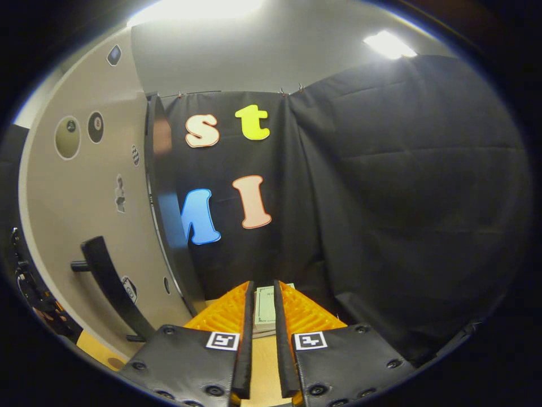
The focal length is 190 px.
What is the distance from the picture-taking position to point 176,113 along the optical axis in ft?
2.531

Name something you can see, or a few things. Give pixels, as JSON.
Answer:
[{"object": "pale green book", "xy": [265, 305]}]

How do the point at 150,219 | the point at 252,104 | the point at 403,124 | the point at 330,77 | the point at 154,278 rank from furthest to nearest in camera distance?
the point at 252,104
the point at 330,77
the point at 403,124
the point at 150,219
the point at 154,278

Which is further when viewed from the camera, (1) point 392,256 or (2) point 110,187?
(1) point 392,256

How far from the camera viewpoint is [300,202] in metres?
0.999

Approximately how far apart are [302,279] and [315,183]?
24.68 inches

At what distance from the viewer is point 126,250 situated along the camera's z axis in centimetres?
17.5

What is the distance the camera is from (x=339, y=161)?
0.841m

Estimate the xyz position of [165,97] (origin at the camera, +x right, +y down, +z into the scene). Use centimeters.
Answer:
(-59.7, -70.5, 74.1)

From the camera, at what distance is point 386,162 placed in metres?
0.645

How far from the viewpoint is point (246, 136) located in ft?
3.216

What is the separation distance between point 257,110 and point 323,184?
68.8 cm

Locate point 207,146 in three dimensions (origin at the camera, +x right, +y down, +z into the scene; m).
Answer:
(-0.329, -0.340, 0.864)

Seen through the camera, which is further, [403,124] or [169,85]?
[169,85]

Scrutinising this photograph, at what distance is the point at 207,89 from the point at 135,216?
1.262 metres

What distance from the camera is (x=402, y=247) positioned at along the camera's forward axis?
594mm

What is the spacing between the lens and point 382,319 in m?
0.592

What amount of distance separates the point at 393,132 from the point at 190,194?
97.6 centimetres
